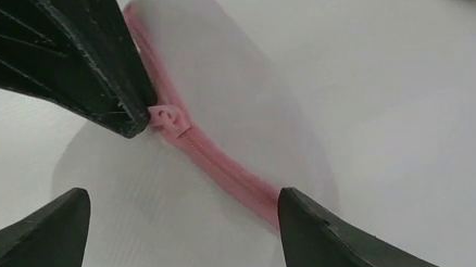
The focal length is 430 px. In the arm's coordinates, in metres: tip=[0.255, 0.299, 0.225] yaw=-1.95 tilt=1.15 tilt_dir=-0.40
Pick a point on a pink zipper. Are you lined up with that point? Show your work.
Pink zipper: at (170, 118)
Going straight down, the gripper lands at: (171, 235)
Gap right in the image ≈ -0.006 m
Gap up in the image ≈ 0.022 m
Image right, in the arm's axes = (cos(yaw), sin(yaw)) = (cos(-1.95), sin(-1.95)) = (-0.370, -0.929)
Image up, in the arm's axes = (-sin(yaw), cos(yaw)) = (0.929, -0.370)
Move = gap right × image right + gap up × image up = -0.006 × (-0.370, -0.929) + 0.022 × (0.929, -0.370) = (0.023, -0.003) m
New position = tip + move = (0.255, 0.299) + (0.023, -0.003) = (0.278, 0.296) m
Length of the move = √(0.023² + (-0.003)²) = 0.023 m
Lined up (within 0.02 m)? 0.023 ≥ 0.02, so no
